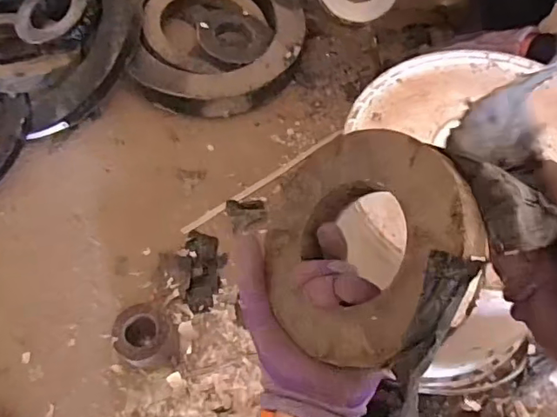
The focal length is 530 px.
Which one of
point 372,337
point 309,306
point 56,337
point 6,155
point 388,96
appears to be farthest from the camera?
point 6,155

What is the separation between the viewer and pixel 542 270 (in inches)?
12.68

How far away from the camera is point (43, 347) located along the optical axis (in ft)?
2.82

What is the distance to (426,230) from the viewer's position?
298mm

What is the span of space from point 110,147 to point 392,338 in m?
0.87

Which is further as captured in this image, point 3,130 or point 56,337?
point 3,130

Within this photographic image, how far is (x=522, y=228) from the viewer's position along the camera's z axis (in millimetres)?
301

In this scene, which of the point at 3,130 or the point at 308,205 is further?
the point at 3,130

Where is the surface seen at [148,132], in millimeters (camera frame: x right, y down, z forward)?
(-259, -152, 1054)

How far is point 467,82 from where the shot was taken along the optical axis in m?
0.59

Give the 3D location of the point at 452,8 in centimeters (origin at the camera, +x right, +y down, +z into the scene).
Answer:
(36.7, -42.2, 111.3)

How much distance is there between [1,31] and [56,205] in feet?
1.35

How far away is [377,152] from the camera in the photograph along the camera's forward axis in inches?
13.26

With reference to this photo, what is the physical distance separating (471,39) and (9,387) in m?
0.85

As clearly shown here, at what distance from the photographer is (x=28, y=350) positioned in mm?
860

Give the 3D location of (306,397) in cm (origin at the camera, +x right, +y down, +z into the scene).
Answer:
(1.8, 12.0, 33.4)

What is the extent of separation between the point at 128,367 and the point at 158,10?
69.3cm

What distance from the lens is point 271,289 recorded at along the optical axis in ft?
1.22

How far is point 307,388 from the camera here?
33.5 centimetres

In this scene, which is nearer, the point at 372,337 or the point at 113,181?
the point at 372,337

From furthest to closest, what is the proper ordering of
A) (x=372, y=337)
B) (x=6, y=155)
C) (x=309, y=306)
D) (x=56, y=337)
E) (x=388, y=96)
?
(x=6, y=155)
(x=56, y=337)
(x=388, y=96)
(x=309, y=306)
(x=372, y=337)

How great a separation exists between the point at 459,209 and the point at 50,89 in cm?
93.2

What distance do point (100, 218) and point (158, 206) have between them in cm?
10.9
